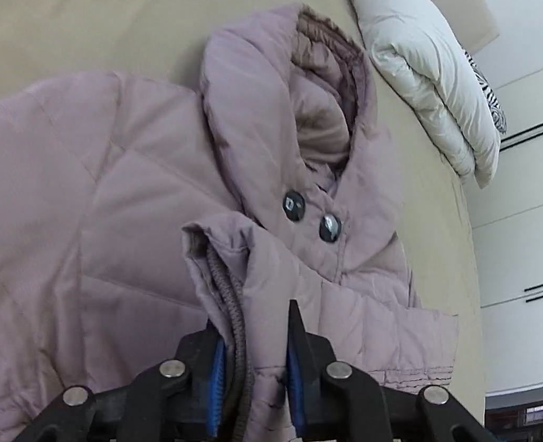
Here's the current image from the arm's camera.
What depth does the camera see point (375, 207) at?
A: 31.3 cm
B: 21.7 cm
A
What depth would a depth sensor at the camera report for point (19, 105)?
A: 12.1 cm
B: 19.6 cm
A
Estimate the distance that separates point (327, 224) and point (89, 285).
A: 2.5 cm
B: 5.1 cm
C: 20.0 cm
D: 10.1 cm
C
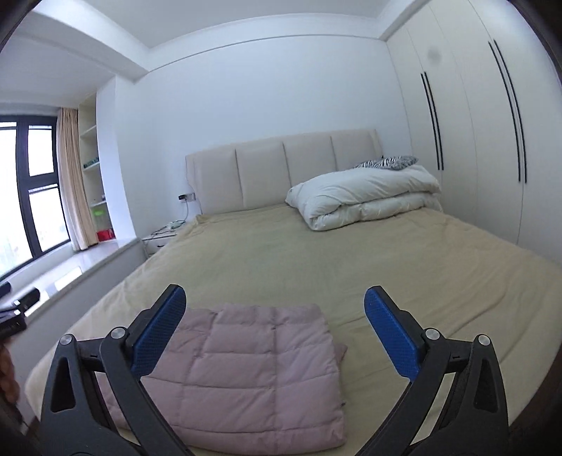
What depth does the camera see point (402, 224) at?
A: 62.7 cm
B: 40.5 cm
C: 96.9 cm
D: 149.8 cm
C
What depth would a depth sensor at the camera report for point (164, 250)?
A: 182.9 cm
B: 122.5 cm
B
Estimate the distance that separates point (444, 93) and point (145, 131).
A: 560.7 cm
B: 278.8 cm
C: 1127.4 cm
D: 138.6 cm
B
